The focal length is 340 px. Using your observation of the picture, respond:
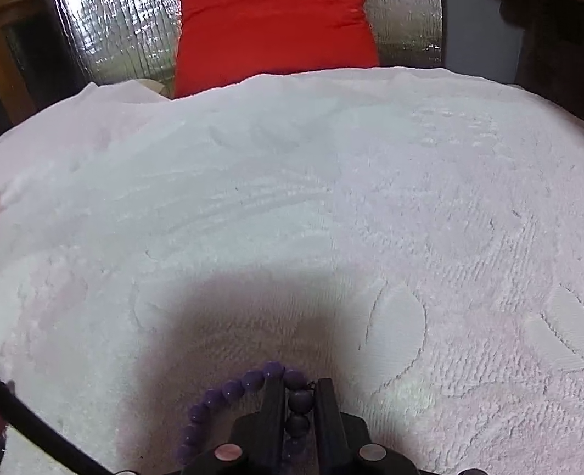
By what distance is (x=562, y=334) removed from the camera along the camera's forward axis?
0.399ft

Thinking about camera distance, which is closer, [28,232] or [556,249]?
[556,249]

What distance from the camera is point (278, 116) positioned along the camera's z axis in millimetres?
337

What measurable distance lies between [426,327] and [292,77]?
410 mm

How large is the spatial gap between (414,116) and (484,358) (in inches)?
9.76

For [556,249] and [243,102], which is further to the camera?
[243,102]

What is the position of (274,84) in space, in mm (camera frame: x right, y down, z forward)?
(-23, -207, 420)

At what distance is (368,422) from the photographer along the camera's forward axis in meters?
0.113

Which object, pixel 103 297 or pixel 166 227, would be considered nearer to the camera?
pixel 103 297

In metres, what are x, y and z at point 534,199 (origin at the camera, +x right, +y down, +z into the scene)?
(0.169, -0.035, 0.194)

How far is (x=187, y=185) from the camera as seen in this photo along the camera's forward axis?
0.260 m

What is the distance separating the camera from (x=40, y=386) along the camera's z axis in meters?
0.143

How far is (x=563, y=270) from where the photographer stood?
0.147 metres

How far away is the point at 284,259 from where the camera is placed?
179 millimetres

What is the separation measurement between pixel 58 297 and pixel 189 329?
0.120 m

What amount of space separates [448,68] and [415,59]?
0.100m

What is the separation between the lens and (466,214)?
0.188m
